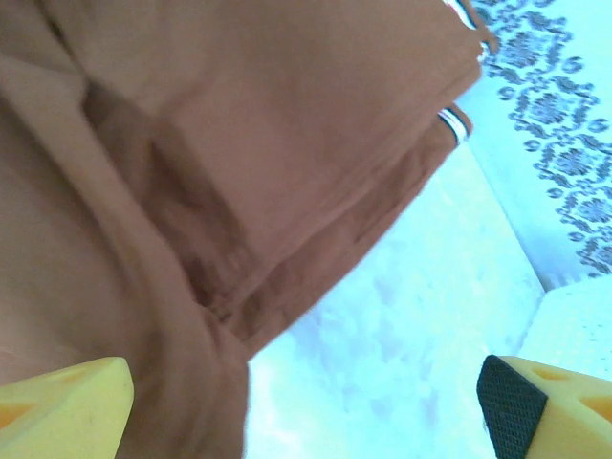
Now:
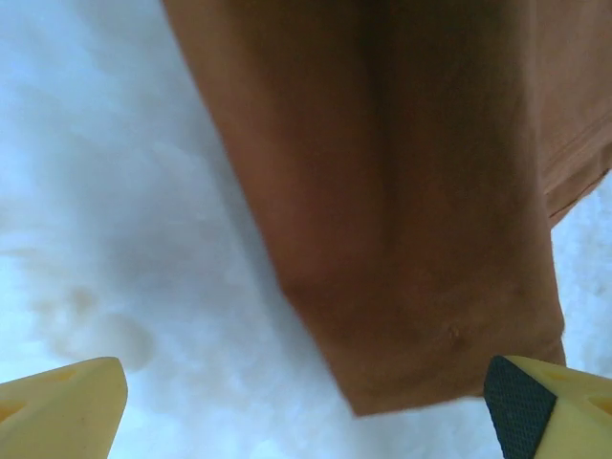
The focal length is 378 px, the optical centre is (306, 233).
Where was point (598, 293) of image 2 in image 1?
[479, 277]
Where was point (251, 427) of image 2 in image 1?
out of view
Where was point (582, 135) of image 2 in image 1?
[374, 148]
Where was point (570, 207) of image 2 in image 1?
[400, 209]
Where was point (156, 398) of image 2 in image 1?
out of view
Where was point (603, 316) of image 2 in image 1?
[494, 297]
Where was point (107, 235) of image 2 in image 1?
out of view
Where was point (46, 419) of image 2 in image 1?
on the gripper
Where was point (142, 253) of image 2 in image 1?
out of view
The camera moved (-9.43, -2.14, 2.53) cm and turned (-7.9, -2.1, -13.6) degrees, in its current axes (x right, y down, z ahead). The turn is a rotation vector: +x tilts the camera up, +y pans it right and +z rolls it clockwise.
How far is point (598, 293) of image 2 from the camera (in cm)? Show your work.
Same point in image 1: (479, 277)
Lens distortion: small
Without the rotation = (479, 277) rotated by (7.9, 2.1, 13.6) degrees = (484, 267)
Shift in x = 484 - 598 = -114 px
Pixels from centre = 484 - 306 = 178 px
Depth = (focal length * move right - pixels from centre * move ahead) / shift = (378 * (-9.43) - 178 * 2.53) / (-114) = (-3564.54 - 450.34) / (-114) = -4014.88 / (-114) = 35.2 cm
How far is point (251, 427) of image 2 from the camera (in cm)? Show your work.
Same point in image 1: out of view, so can't triangulate
Depth by eye ~ 17.2 cm
